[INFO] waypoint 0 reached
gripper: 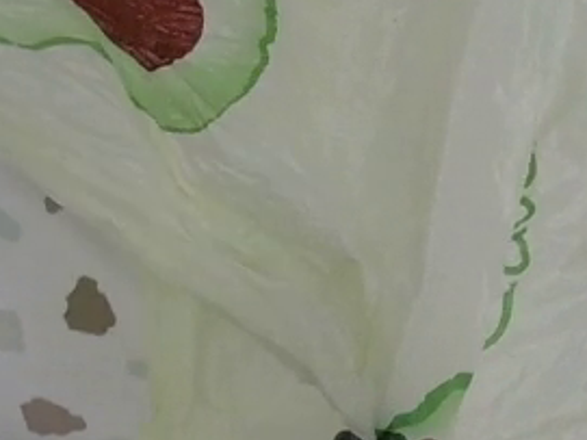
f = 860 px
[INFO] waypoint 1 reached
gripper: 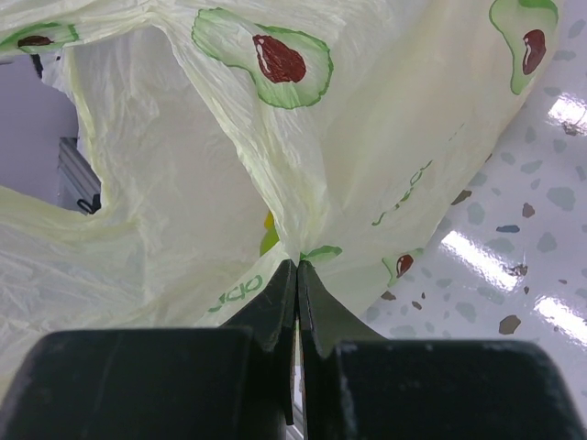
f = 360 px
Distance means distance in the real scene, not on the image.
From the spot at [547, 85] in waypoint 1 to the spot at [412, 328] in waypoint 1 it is 9.2 inches.
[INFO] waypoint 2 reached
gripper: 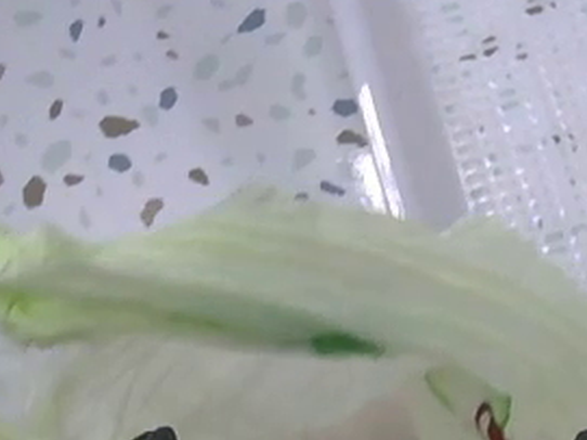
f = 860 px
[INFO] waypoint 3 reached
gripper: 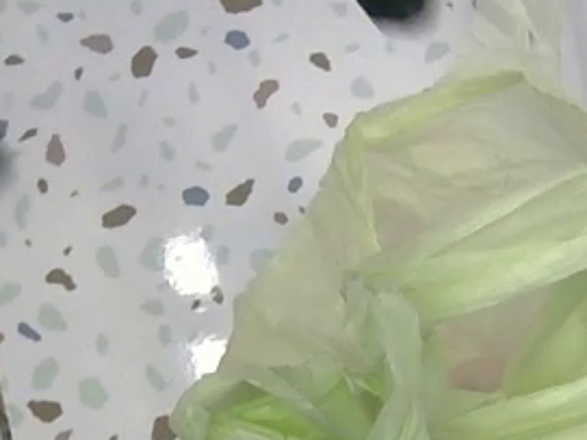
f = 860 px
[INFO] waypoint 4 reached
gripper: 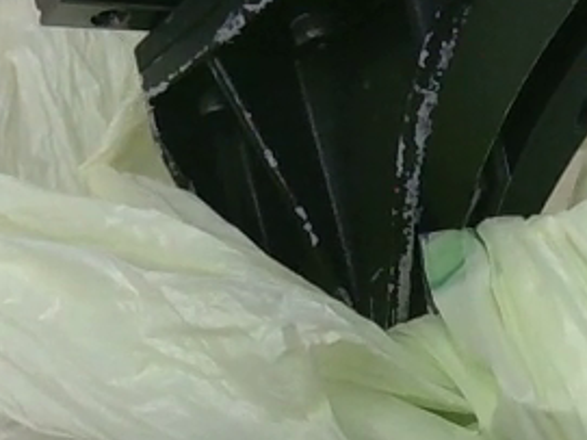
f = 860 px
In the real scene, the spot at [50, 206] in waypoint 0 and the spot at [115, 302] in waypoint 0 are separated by 1.4 inches, point to point.
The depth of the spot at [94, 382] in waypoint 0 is 11.0 inches.
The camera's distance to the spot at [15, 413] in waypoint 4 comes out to 4.5 inches.
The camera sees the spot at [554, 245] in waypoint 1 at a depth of 10.5 inches.
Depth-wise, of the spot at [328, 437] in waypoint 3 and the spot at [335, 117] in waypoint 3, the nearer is the spot at [328, 437] in waypoint 3.
